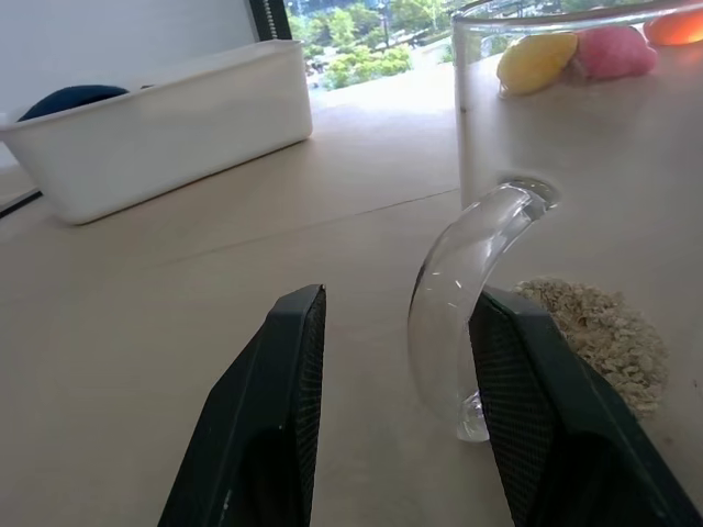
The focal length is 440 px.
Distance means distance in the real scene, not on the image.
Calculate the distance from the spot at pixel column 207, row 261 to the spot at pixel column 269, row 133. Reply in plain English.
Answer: The straight-line distance between the spot at pixel column 207, row 261 and the spot at pixel column 269, row 133 is 17.9cm.
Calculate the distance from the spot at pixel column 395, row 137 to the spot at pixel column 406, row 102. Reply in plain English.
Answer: The straight-line distance between the spot at pixel column 395, row 137 and the spot at pixel column 406, row 102 is 10.7cm.
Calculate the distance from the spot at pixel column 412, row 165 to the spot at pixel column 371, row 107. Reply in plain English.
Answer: The straight-line distance between the spot at pixel column 412, row 165 and the spot at pixel column 371, row 107 is 19.6cm.
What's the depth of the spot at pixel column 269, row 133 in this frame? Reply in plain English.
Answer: The scene depth at the spot at pixel column 269, row 133 is 40.0cm.
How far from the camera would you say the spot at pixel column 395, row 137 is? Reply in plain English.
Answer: The distance between the camera and the spot at pixel column 395, row 137 comes out to 39.4cm.
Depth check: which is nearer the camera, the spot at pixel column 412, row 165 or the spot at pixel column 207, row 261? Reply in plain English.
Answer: For the spot at pixel column 412, row 165 versus the spot at pixel column 207, row 261, closer to the camera is the spot at pixel column 207, row 261.
